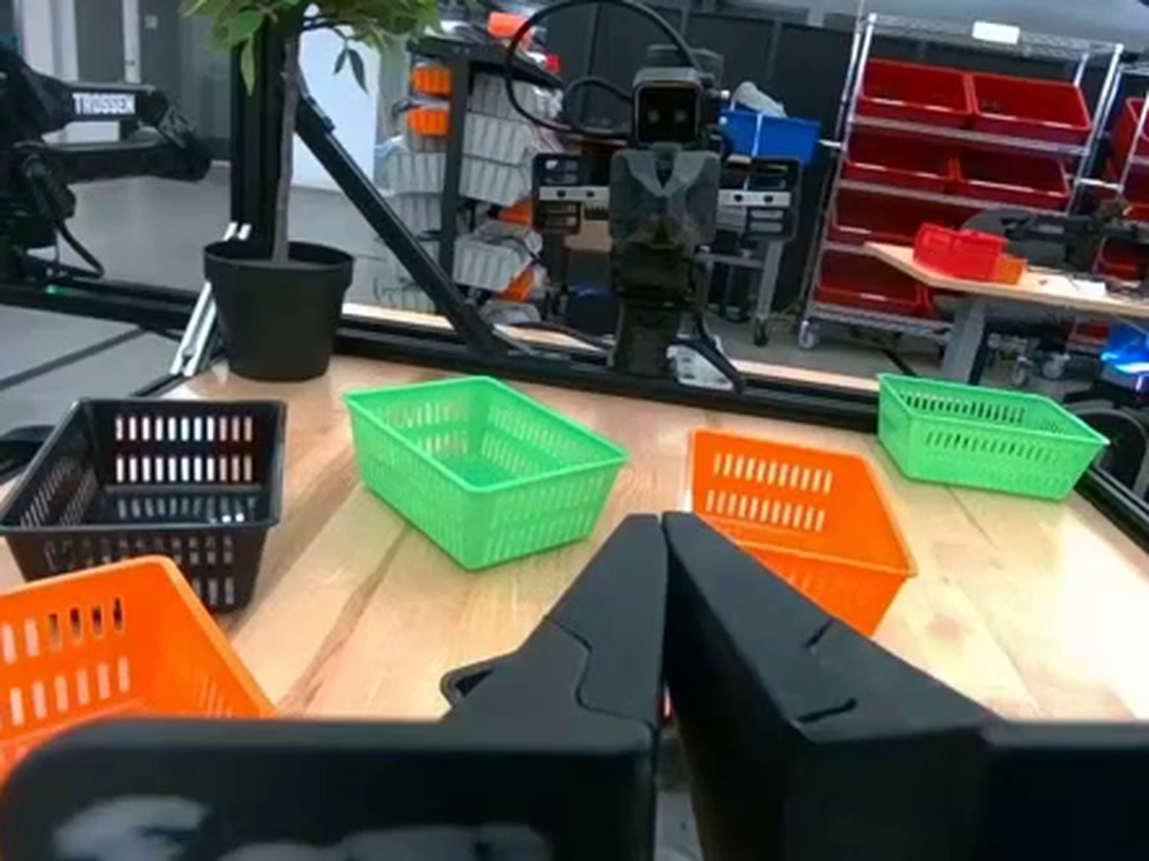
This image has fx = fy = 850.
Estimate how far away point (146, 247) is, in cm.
313.8
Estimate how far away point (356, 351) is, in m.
0.76
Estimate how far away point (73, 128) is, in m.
0.78
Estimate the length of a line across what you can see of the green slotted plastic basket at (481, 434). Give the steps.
Actual size: about 16.3 cm
Opposite edges: (345, 402), (590, 532)
Size in pixels = sqrt((590 - 345)^2 + (532 - 402)^2) = 277 px
